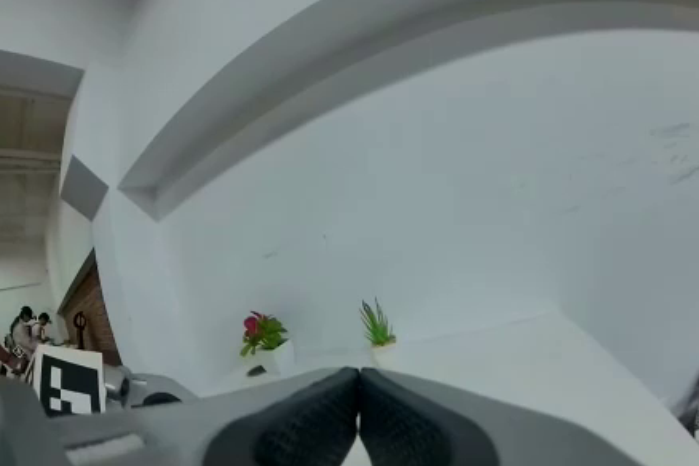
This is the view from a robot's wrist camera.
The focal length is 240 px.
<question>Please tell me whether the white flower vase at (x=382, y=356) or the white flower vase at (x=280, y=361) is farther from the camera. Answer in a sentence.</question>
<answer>My answer is the white flower vase at (x=280, y=361).</answer>
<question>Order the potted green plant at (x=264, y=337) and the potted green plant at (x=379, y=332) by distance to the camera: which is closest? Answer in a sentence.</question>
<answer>The potted green plant at (x=379, y=332) is closer.</answer>
